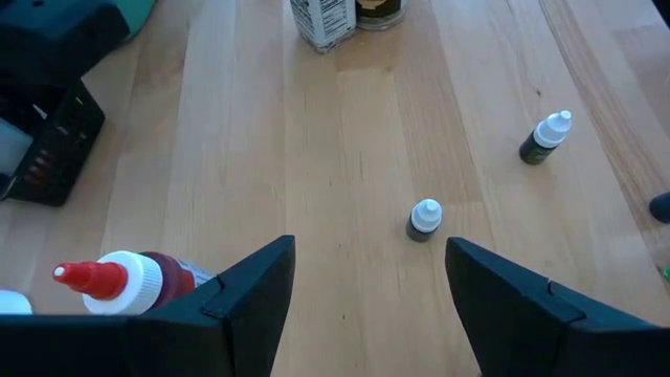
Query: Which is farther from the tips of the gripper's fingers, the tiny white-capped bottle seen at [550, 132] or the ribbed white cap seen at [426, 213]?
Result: The tiny white-capped bottle.
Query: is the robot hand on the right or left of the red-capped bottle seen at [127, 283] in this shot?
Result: Right.
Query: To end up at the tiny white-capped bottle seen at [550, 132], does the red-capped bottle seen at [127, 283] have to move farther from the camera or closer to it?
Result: Farther.
